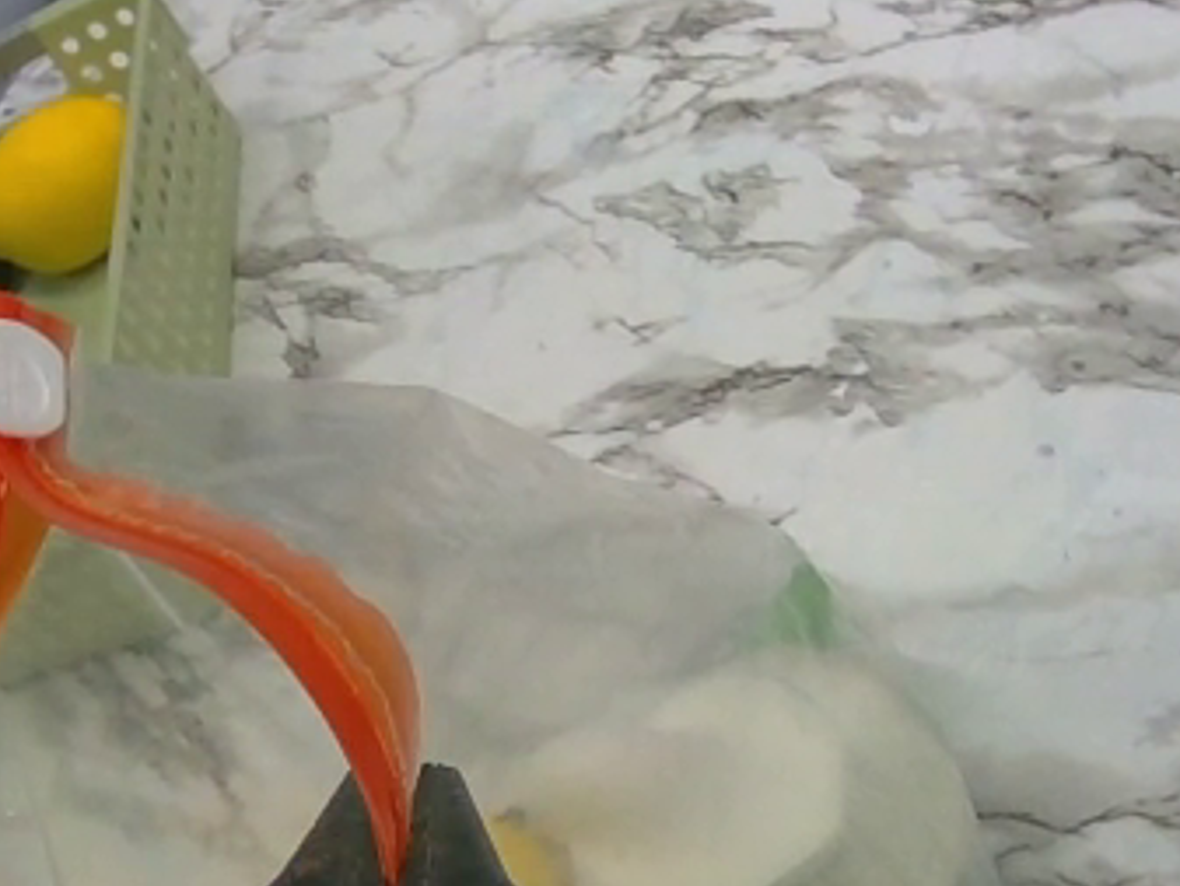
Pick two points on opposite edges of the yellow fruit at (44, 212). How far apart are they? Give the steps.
Physical size ≈ 7.1 cm
Opposite edges: (40, 272), (54, 104)
Size in the image = √((54 − 40)² + (272 − 104)²) = 169 px
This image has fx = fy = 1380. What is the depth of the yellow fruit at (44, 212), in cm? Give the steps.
Depth = focal length × physical size / size in the image = 1380 × 7.1 / 169 = 58.0 cm
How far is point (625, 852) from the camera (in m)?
0.280
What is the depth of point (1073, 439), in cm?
38.4
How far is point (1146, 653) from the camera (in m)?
0.348
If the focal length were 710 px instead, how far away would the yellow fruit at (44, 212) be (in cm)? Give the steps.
Depth = focal length × physical size / size in the image = 710 × 7.1 / 169 = 29.8 cm
